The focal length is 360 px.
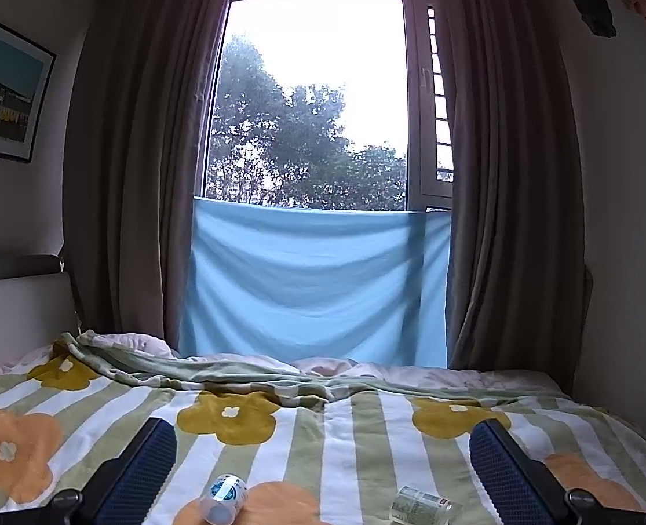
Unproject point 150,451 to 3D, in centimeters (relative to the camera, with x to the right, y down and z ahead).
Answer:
(-5.1, 5.4, 8.5)

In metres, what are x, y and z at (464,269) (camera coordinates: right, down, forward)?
(0.512, 0.012, 1.229)

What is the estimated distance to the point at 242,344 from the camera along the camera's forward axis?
138.7 cm

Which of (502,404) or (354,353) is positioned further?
(354,353)

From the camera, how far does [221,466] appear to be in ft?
1.903

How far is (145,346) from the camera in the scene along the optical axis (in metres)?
0.993

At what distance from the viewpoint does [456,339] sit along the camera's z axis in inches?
49.08

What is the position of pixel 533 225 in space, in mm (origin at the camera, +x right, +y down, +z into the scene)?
(791, -169, 1183)

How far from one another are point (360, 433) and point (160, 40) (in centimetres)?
155.1

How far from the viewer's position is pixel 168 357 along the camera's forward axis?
0.976 m

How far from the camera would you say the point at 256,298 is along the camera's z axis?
138.6 cm

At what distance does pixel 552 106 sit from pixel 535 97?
0.280 feet

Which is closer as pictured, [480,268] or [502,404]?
[502,404]

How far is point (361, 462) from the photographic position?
2.016ft

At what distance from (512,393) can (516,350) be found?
12.01 inches

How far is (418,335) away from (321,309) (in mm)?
408

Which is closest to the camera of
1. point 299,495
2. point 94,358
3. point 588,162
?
point 299,495

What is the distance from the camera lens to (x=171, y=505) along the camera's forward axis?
44.3 centimetres

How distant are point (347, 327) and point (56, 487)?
1138 mm

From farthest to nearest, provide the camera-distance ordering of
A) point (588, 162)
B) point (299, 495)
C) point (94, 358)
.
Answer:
point (588, 162), point (94, 358), point (299, 495)

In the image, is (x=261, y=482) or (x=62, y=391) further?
(x=62, y=391)

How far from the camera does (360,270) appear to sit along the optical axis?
1377mm

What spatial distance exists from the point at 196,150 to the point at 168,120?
16.6cm
